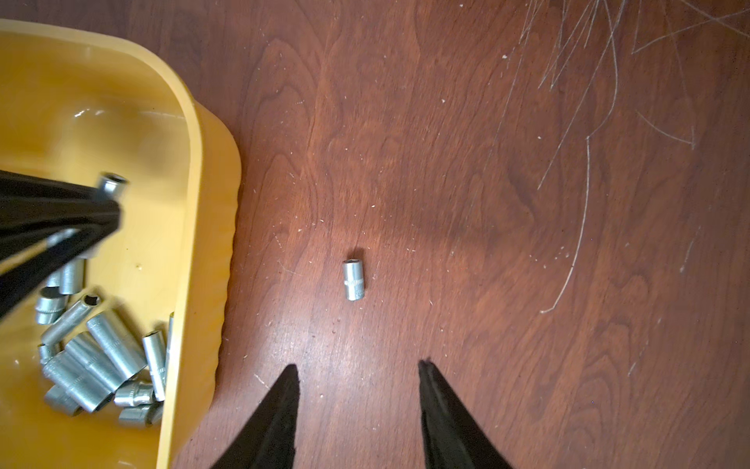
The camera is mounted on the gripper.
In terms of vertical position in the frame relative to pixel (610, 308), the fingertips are further down.
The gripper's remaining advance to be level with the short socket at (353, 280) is 8.1 cm.
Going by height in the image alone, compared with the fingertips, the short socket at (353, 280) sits higher.
